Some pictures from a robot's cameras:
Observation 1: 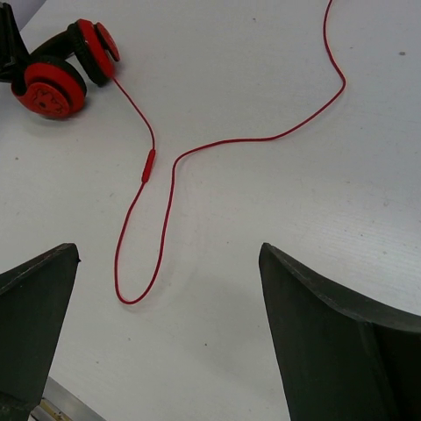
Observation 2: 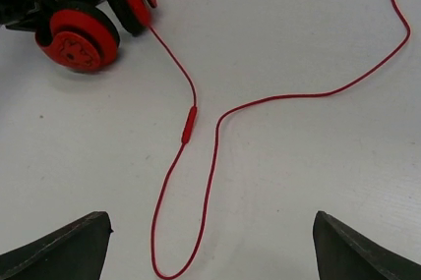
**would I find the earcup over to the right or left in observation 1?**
left

